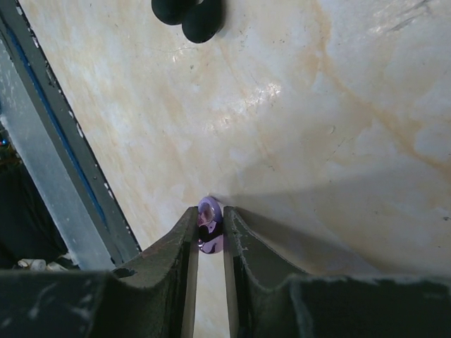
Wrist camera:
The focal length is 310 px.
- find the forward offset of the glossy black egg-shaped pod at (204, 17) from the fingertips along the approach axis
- Approx. 2.4 cm
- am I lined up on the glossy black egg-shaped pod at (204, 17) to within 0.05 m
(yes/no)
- No
